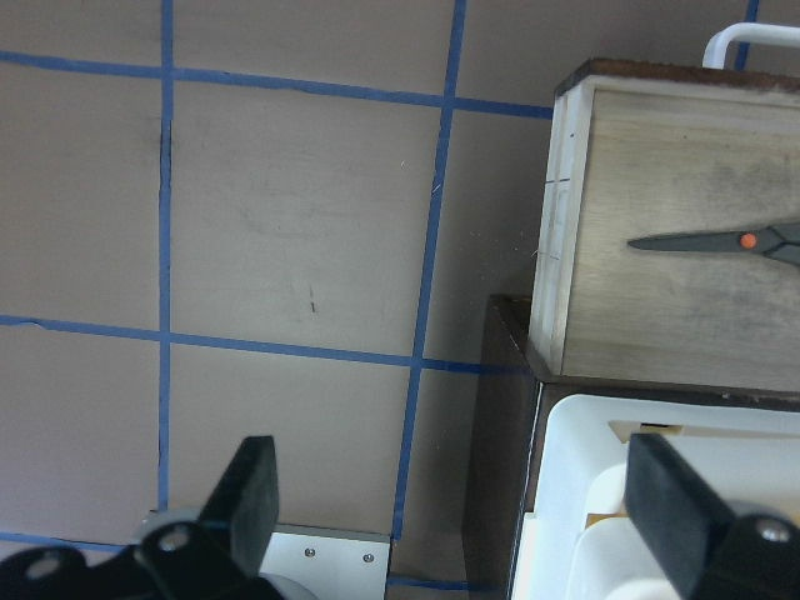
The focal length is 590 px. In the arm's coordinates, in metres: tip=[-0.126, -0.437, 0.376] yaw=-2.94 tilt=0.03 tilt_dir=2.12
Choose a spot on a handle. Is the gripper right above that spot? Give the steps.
Handle: pixel (743, 31)
Spot straight below the gripper: (427, 241)
Offset right in the picture ≈ 0.187 m
Offset up in the picture ≈ 0.145 m
Picture right, in the arm's axes = (cos(yaw), sin(yaw)) = (cos(-2.94), sin(-2.94)) = (-0.980, -0.200)
Picture up, in the arm's axes = (-sin(yaw), cos(yaw)) = (0.200, -0.980)
Move = offset right × picture right + offset up × picture up = 0.187 × (-0.980, -0.200) + 0.145 × (0.200, -0.980) = (-0.154, -0.179) m
Target = tip + move = (-0.126, -0.437) + (-0.154, -0.179) = (-0.280, -0.616) m
Length of the move = √((-0.154)² + (-0.179)²) = 0.236 m
Lined up (within 0.02 m)? 0.236 ≥ 0.02, so no
